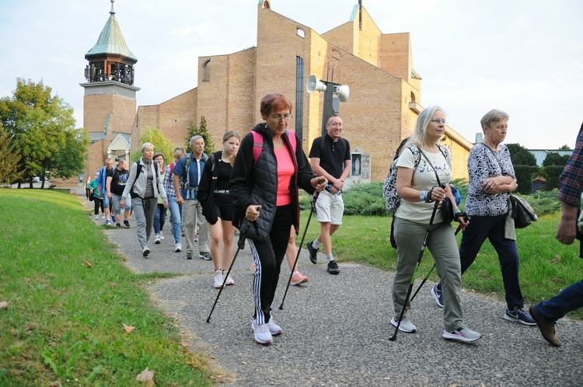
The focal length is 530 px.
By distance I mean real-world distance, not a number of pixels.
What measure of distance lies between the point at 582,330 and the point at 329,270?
3530mm

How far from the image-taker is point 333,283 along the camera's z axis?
22.9 ft

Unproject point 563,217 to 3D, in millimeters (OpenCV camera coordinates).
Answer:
(1874, 168, 3637)

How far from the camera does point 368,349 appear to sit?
430 cm

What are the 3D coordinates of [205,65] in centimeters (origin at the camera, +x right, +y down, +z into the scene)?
(-938, -1396, 5772)

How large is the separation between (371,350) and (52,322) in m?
2.52

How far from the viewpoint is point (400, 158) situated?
4.57 metres

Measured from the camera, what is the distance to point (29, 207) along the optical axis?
61.6ft

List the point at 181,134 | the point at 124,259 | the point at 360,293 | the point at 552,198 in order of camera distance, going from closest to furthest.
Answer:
the point at 360,293, the point at 124,259, the point at 552,198, the point at 181,134

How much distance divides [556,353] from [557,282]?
2454mm

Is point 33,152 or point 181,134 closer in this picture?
point 33,152

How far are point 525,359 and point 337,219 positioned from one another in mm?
4055

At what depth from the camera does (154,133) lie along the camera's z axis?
52.2 m

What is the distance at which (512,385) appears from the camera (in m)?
3.56

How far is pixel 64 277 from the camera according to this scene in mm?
5953

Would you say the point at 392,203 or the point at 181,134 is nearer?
the point at 392,203

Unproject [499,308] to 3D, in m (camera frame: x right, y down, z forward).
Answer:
(2.21, 1.22, 5.63)

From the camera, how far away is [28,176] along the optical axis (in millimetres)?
53844

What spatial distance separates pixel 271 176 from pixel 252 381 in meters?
1.61

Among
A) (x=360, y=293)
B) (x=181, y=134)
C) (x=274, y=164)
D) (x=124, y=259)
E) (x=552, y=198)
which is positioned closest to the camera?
(x=274, y=164)

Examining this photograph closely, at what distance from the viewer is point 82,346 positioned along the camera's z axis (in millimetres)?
3639

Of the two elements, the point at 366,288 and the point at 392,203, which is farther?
the point at 366,288

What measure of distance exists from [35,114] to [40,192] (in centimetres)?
1409
